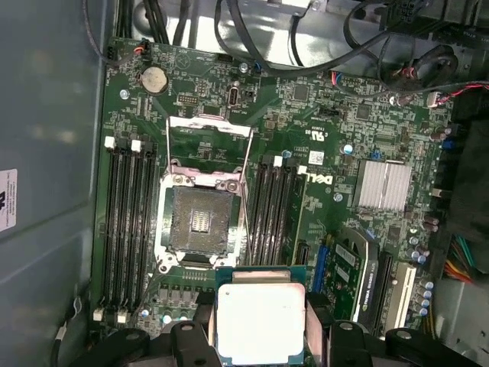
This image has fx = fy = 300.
If someone viewed this photo upside down, would the open socket look lower than the cpu to them? yes
In a camera frame with z pointing forward, is the z-offset from the cpu to the open socket positive or negative? positive
Sliding a ruler held flat across the picture from its top edge downward, which of the open socket or the cpu does the ruler reach first? the open socket
Is the sign of range_to(the cpu) minus range_to(the open socket) negative or positive? negative
